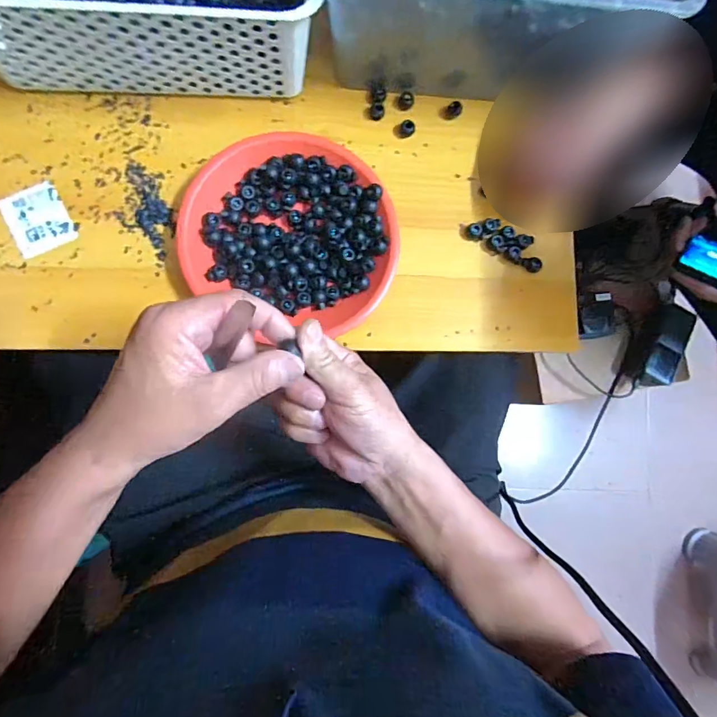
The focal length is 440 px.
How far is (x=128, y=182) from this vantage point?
16.53 inches

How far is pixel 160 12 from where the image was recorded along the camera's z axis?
0.333 m

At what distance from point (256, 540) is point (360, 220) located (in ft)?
0.957

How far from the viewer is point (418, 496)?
1.047ft

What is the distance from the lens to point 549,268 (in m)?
0.448

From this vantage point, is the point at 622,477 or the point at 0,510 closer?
the point at 0,510

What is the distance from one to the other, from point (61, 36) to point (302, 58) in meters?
0.191

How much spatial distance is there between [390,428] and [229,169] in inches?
11.24

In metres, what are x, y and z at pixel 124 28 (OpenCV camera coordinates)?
(-0.179, -0.253, 0.344)

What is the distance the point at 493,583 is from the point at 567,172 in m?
0.393

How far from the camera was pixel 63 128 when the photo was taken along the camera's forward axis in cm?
41.8

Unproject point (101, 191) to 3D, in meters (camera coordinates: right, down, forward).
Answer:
(-0.239, -0.156, 0.416)

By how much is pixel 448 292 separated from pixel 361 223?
0.356 feet

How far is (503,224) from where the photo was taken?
1.458ft

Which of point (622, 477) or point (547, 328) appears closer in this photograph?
point (547, 328)

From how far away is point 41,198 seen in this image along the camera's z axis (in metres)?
0.410

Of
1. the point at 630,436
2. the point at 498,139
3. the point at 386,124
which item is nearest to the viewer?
the point at 386,124

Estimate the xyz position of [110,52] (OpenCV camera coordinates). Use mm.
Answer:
(-202, -250, 366)

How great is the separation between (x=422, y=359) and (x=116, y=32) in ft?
1.239

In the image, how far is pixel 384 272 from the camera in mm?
411

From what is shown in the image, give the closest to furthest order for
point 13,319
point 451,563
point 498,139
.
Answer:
point 451,563
point 13,319
point 498,139

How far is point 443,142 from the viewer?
459 millimetres

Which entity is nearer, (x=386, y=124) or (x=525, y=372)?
(x=386, y=124)
